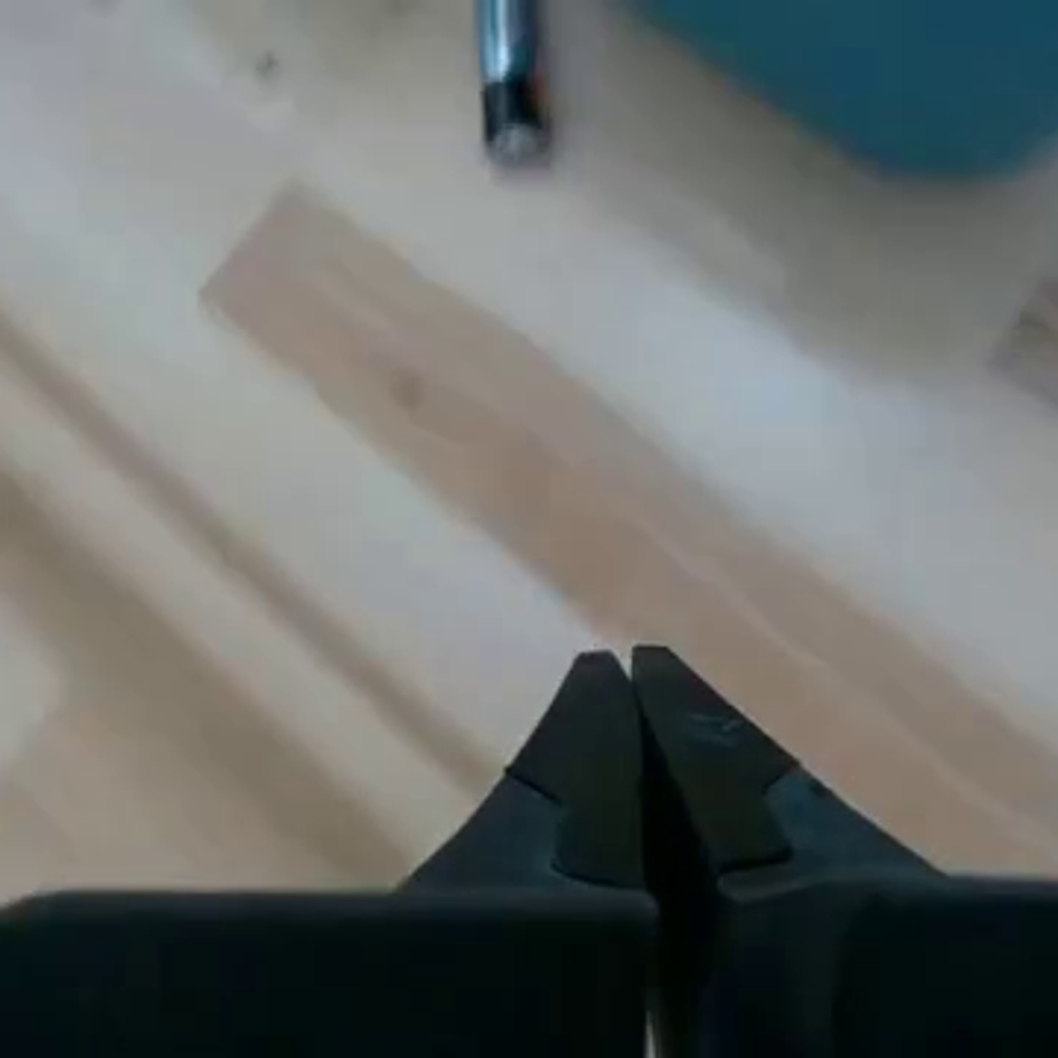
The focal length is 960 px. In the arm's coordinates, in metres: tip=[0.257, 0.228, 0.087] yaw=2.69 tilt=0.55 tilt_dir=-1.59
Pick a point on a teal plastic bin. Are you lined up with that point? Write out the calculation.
Teal plastic bin: at (1015, 89)
Where the gripper would land: (669, 684)
Gap right in the image ≈ 0.063 m
Gap up in the image ≈ 0.101 m
Image right, in the arm's axes = (cos(yaw), sin(yaw)) = (cos(2.69), sin(2.69)) = (-0.900, 0.436)
Image up, in the arm's axes = (-sin(yaw), cos(yaw)) = (-0.436, -0.900)
Move = gap right × image right + gap up × image up = 0.063 × (-0.900, 0.436) + 0.101 × (-0.436, -0.900) = (-0.101, -0.063) m
Target = tip + move = (0.257, 0.228) + (-0.101, -0.063) = (0.156, 0.165) m
Length of the move = √((-0.101)² + (-0.063)²) = 0.119 m
Lined up (within 0.02 m)? 0.119 ≥ 0.02, so no
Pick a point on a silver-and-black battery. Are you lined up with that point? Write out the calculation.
Silver-and-black battery: at (518, 133)
Where the gripper would land: (669, 684)
Gap right in the image ≈ -0.031 m
Gap up in the image ≈ 0.122 m
Image right, in the arm's axes = (cos(yaw), sin(yaw)) = (cos(2.69), sin(2.69)) = (-0.900, 0.436)
Image up, in the arm's axes = (-sin(yaw), cos(yaw)) = (-0.436, -0.900)
Move = gap right × image right + gap up × image up = -0.031 × (-0.900, 0.436) + 0.122 × (-0.436, -0.900) = (-0.025, -0.123) m
Target = tip + move = (0.257, 0.228) + (-0.025, -0.123) = (0.232, 0.105) m
Length of the move = √((-0.025)² + (-0.123)²) = 0.126 m
Lined up (within 0.02 m)? 0.126 ≥ 0.02, so no
